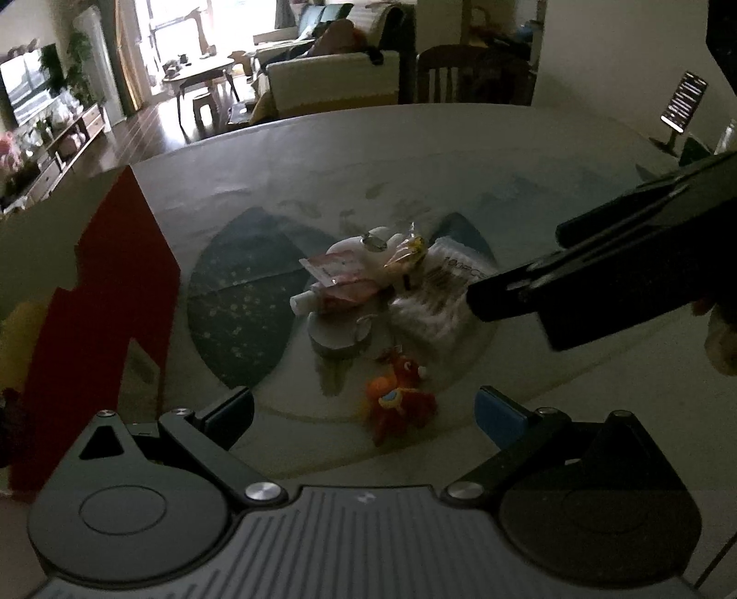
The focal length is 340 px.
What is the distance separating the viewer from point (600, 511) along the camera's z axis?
4.3 cm

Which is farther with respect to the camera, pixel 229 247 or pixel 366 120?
pixel 366 120

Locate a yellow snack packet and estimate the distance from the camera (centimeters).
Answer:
(406, 254), 21.9 centimeters

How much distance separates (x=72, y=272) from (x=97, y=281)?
2.0cm

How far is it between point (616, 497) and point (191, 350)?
23.8cm

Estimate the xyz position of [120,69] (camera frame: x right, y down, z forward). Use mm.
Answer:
(-2956, -2893, 2612)

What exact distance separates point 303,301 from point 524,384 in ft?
0.47

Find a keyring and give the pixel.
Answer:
[369, 244]

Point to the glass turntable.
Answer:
(258,295)

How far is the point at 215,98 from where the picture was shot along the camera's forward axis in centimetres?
281.6

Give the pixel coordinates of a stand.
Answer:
(672, 141)

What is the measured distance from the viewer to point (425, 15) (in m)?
1.39

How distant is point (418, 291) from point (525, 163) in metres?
0.28

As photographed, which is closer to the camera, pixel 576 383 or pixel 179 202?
pixel 576 383

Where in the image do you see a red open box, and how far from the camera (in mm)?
[115,300], 157 mm

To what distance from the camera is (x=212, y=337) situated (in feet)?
0.73

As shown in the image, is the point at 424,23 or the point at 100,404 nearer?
the point at 100,404

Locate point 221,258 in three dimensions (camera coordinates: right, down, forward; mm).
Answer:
(-119, -41, 270)

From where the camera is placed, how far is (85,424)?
109 mm

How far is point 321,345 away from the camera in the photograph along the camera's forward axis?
0.668 ft

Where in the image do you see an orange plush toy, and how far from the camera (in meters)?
[399,396], 0.175 meters

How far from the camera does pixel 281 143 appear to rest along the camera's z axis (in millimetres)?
400

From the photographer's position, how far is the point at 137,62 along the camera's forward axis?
282.2 centimetres
